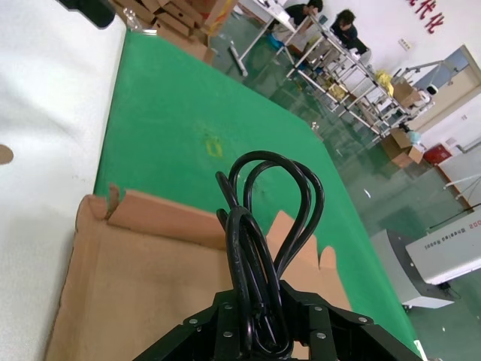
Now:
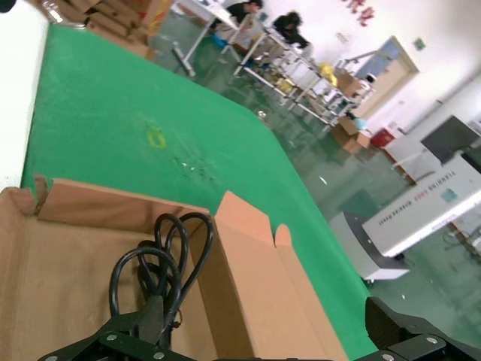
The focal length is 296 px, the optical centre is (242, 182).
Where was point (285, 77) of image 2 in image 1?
[338, 83]
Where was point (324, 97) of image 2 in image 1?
[377, 106]
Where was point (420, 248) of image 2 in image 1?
[469, 281]
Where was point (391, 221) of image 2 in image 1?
[439, 246]
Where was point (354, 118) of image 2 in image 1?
[408, 131]
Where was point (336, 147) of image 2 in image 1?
[385, 159]
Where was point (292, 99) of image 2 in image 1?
[344, 106]
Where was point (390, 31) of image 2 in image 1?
[460, 39]
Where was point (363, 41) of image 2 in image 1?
[428, 49]
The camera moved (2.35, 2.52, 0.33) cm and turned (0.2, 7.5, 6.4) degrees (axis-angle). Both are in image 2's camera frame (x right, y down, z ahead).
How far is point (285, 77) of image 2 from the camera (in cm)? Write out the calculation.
Same point in image 1: (338, 83)
Lens distortion: small
Corrected for the turn = (338, 83) rotated by (-0.2, -7.5, -6.4) degrees = (286, 79)
Shift in y = 79 - 77 = 2 px, too small to triangulate
Depth ~ 485.7 cm
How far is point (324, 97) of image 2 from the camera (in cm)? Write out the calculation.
Same point in image 1: (377, 106)
Lens distortion: small
Corrected for the turn = (377, 106) rotated by (-0.2, -7.5, -6.4) degrees = (324, 99)
Shift in y = 99 - 97 = 2 px, too small to triangulate
Depth ~ 529.0 cm
